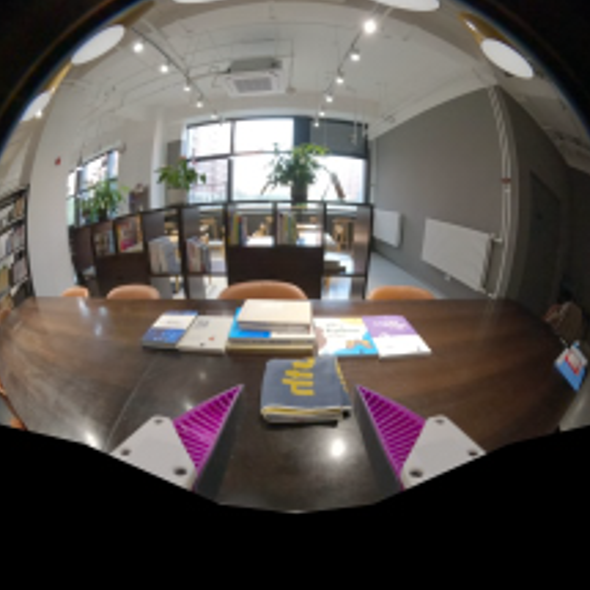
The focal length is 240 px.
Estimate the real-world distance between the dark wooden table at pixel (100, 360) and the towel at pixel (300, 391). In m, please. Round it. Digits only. 0.67
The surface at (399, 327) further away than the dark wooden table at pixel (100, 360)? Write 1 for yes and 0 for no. 1
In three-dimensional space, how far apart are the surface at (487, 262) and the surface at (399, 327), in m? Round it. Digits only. 2.25
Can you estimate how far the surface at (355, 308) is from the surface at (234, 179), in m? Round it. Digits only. 5.89
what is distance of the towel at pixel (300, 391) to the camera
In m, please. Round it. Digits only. 0.52
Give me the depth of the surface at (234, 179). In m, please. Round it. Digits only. 5.67
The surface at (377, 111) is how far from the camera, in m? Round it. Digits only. 4.36
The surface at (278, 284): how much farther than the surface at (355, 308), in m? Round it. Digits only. 0.16
